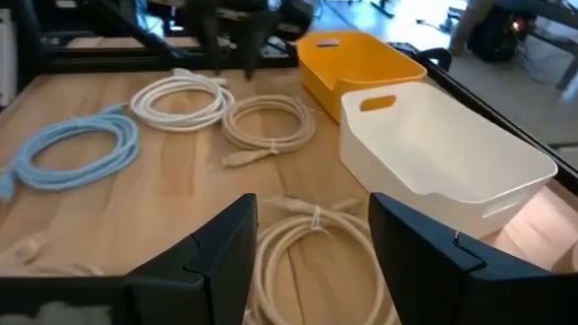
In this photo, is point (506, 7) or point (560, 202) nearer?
point (560, 202)

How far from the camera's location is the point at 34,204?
329 millimetres

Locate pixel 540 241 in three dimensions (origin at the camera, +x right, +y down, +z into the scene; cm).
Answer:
(26.0, 8.2, 32.7)

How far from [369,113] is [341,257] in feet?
0.650

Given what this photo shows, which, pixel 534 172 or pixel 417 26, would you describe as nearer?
pixel 534 172

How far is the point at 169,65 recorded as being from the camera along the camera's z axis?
590mm

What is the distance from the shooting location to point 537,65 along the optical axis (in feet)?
9.939

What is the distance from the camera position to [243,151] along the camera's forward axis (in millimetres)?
419

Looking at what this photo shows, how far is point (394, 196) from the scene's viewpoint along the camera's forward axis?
12.61 inches

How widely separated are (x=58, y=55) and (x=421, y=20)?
13.541 ft

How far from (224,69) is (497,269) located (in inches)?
23.87

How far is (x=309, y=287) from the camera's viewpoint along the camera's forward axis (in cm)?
27.5

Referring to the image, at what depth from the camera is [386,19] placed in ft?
12.576

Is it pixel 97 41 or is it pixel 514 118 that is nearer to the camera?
pixel 97 41

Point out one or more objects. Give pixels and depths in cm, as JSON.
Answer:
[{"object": "orange bin", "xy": [361, 63], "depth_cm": 59.2}]

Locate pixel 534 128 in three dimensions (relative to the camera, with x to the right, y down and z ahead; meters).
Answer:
(1.743, -0.241, 2.235)

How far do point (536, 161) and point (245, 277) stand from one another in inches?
13.32

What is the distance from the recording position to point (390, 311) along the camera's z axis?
260 mm
